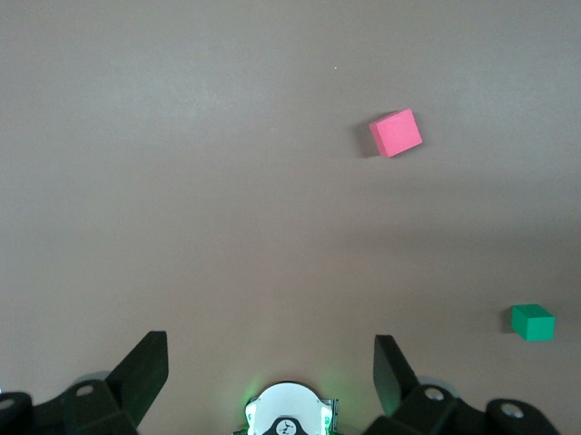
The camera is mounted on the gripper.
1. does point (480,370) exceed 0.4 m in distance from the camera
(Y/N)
Y
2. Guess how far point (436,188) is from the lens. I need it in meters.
It's 0.642 m away.
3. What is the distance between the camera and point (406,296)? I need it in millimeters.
It's roughly 697 mm from the lens.
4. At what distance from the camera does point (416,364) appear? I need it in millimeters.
I'd estimate 736 mm.
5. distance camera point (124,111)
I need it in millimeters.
It's roughly 623 mm from the lens.
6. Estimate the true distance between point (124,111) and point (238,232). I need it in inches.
~11.7 in
